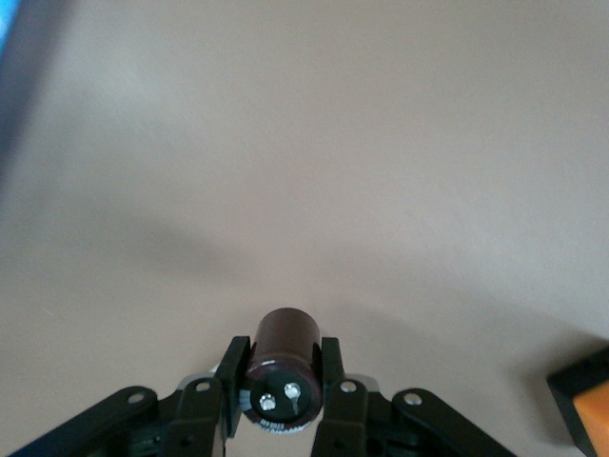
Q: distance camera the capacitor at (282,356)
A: 13.1 centimetres, roughly.
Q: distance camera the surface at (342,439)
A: 8.6 centimetres, roughly.
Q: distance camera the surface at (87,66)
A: 25.9 centimetres, roughly.
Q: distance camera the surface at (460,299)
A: 29.0 centimetres, roughly.
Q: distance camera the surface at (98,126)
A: 26.5 centimetres, roughly.
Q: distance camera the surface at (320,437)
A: 8.7 centimetres, roughly.
